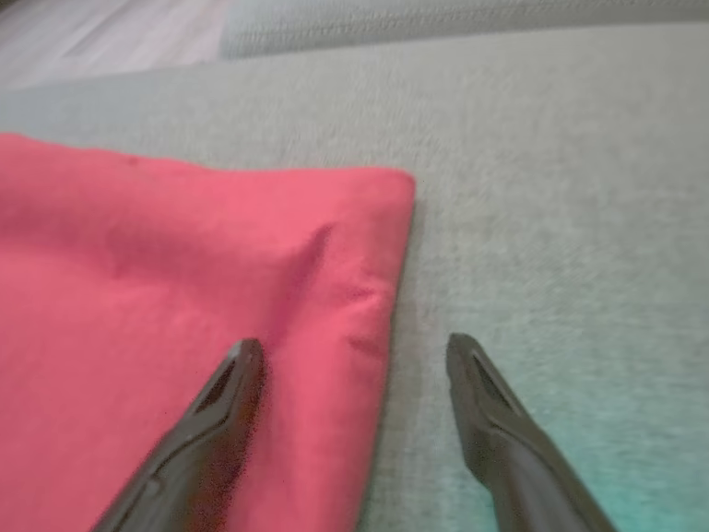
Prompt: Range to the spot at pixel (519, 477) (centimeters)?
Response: Estimated at 7.1 cm.

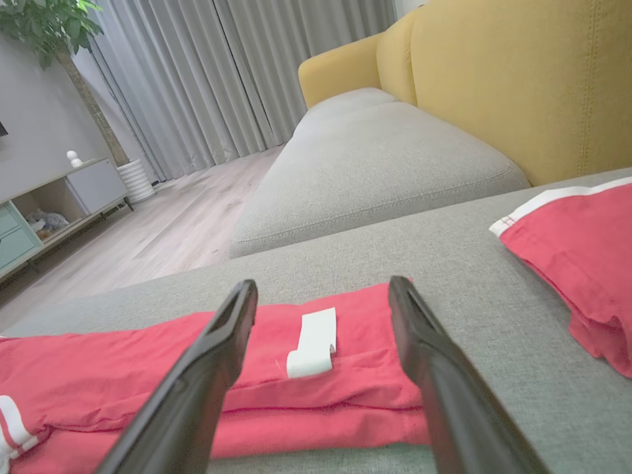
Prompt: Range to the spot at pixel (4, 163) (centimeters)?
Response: Estimated at 222.0 cm.

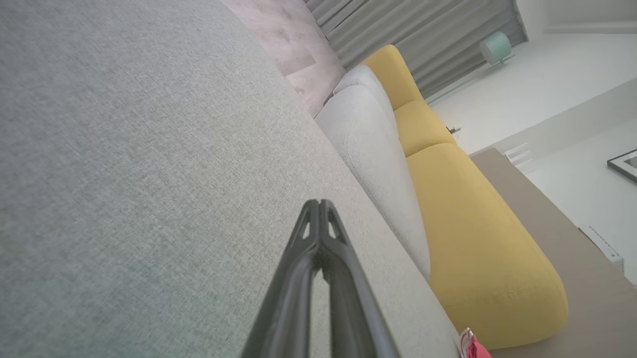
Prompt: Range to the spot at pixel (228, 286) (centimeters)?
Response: Estimated at 14.4 cm.

